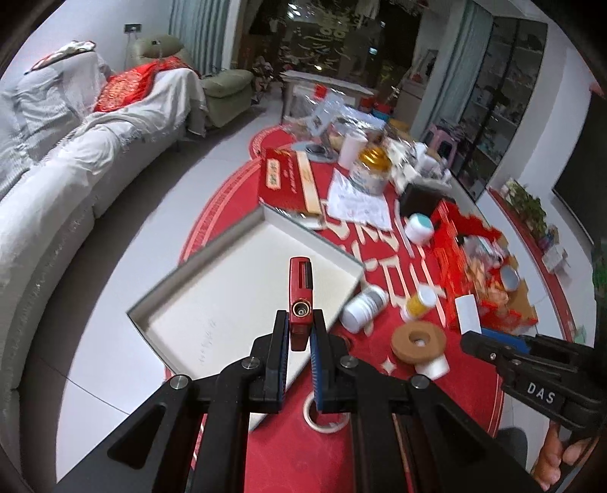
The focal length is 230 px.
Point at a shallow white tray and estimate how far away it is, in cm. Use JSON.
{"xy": [315, 235], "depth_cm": 37.5}
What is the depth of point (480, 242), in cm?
41.8
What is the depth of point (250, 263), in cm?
35.6
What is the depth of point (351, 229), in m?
0.46
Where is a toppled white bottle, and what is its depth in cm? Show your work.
Position in the image: (364, 308)
Edge pixels: (344, 328), (383, 289)
Size in pixels = √((383 - 344)² + (328 - 289)²) = 55 px
Actual size ≈ 7.9 cm
Depth = focal length × actual size / size in pixels = 230 × 7.9 / 55 = 33.0 cm
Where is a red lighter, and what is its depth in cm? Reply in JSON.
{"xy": [301, 303], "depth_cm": 9.6}
